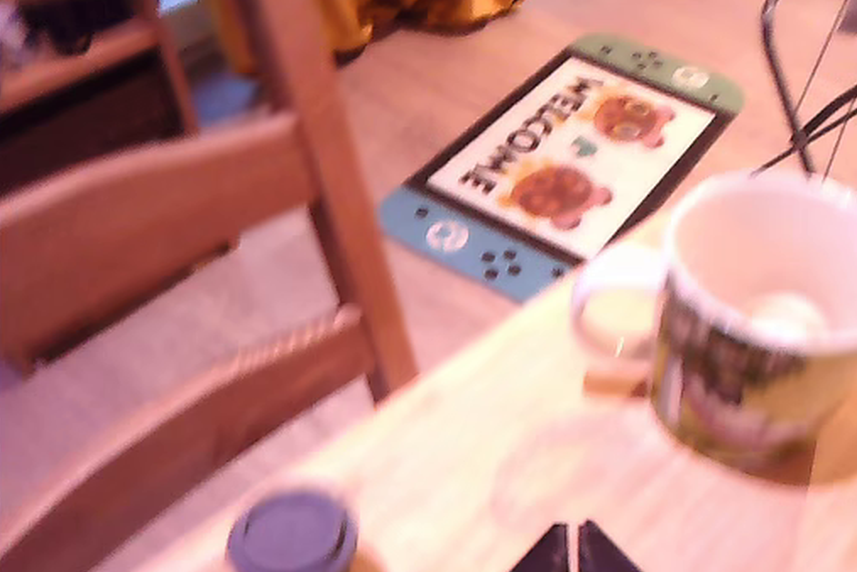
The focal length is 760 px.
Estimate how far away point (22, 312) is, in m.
0.344
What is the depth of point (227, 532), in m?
0.264
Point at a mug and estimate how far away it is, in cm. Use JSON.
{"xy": [781, 276], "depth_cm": 29.4}
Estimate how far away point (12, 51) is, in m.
0.949
